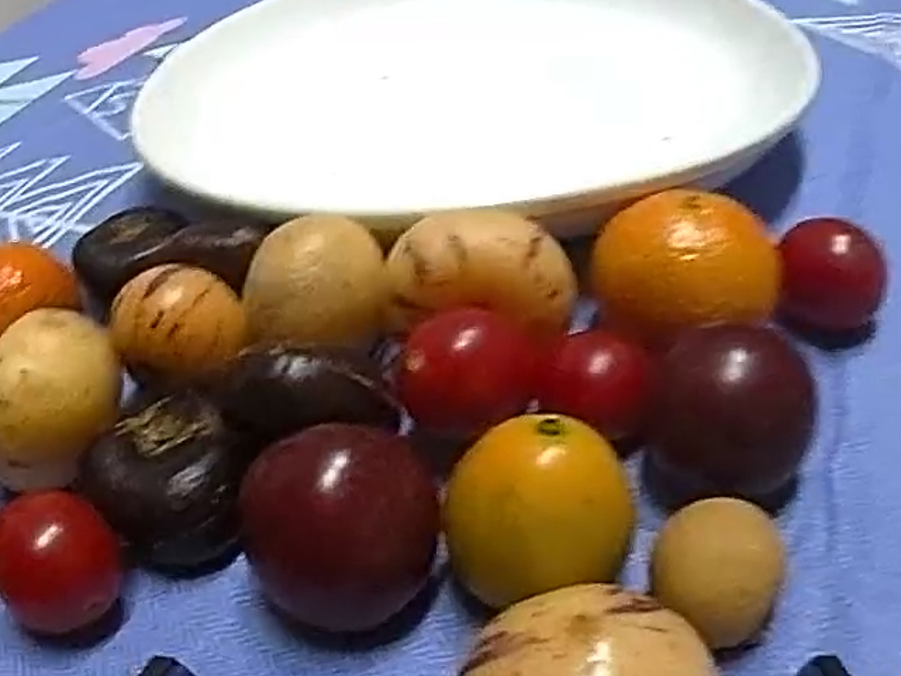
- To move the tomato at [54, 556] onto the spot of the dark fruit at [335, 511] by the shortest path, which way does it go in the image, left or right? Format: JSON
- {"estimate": "right"}
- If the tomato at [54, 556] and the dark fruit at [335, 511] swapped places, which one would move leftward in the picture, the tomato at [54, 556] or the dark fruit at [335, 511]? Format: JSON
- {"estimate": "the dark fruit"}
